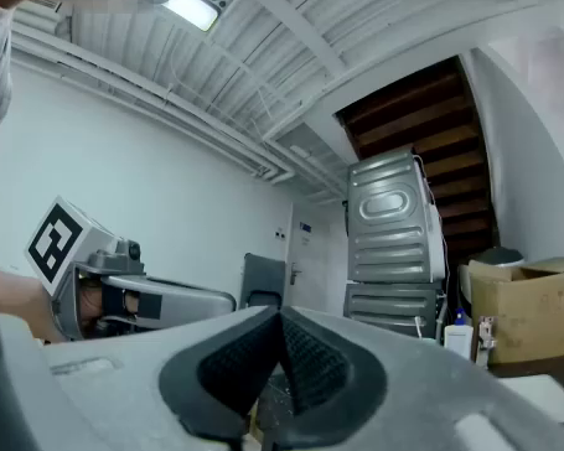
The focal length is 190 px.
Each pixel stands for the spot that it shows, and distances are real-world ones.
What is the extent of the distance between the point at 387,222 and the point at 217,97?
2.121 metres

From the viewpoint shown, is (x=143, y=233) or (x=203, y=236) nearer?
(x=143, y=233)

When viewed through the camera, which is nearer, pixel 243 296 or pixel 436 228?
pixel 436 228

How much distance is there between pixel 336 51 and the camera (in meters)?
1.206

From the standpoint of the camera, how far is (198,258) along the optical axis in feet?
6.336

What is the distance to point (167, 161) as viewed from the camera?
72.26 inches

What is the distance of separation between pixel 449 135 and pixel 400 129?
50.2cm

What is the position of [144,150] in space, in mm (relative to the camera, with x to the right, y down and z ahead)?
(-1496, -787, 1659)

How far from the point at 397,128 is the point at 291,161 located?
142.4 centimetres

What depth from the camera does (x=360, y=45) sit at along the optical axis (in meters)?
1.113

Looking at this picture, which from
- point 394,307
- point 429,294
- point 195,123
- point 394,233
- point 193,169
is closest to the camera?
point 429,294

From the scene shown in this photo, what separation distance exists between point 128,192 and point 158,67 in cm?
138.0

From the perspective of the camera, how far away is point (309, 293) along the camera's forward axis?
120.56 inches

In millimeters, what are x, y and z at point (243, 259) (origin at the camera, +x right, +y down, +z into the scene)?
(-443, 398, 2138)

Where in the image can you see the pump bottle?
(455, 337)

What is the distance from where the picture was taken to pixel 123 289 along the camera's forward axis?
0.335ft

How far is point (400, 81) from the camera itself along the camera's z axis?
1330mm

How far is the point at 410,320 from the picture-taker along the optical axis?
79.1cm
